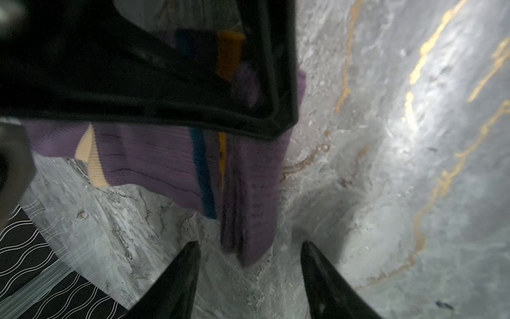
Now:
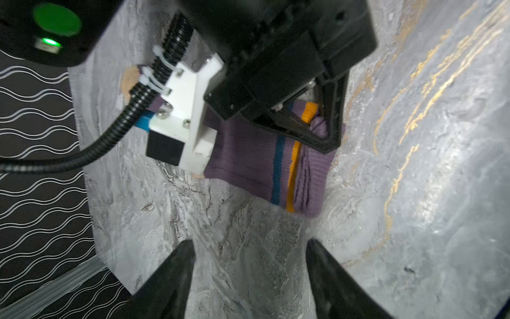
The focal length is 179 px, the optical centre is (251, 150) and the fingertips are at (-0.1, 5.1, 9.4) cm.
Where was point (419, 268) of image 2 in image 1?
[461, 304]
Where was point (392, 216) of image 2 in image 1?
[427, 233]
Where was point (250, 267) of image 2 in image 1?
[216, 282]
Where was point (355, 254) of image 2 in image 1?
[356, 279]
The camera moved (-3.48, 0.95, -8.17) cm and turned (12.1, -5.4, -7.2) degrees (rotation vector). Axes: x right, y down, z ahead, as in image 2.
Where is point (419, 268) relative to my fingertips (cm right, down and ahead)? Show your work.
In image 1: (461, 304)
Lens distortion: small
Corrected for the turn = (461, 304) rotated by (-12.1, 5.4, 7.2) degrees = (549, 464)
Disparity in y = 464 - 268 = 196 px
Pixels from centre = 464 - 150 = 314 px
Depth = (focal length · move down - pixels from centre · move ahead) / disparity = (179 · 0.95 - 314 · (-8.17)) / 196 = (170.05 - (-2565.38)) / 196 = 2735.43 / 196 = 14.0 cm
Right of the camera ≈ 13.1 cm
Down from the camera ≈ 8.7 cm
Offset = (right, down, depth) - fingertips = (13.1, 8.7, 14.0) - (-0.1, 5.1, 9.4) = (13.2, 3.6, 4.6) cm
Between the fingers? no
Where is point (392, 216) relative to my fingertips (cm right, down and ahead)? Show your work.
In image 1: (427, 233)
Lens distortion: small
Corrected for the turn = (427, 233) rotated by (-12.1, 5.4, 7.2) degrees = (479, 329)
Disparity in y = 329 - 216 = 113 px
Pixels from centre = 329 - 150 = 179 px
Depth = (focal length · move down - pixels from centre · move ahead) / disparity = (179 · 0.95 - 179 · (-8.17)) / 113 = (170.05 - (-1462.43)) / 113 = 1632.48 / 113 = 14.4 cm
Right of the camera ≈ 11.4 cm
Down from the camera ≈ 5.0 cm
Offset = (right, down, depth) - fingertips = (11.4, 5.0, 14.4) - (-0.1, 5.1, 9.4) = (11.5, -0.1, 5.0) cm
Between the fingers? no
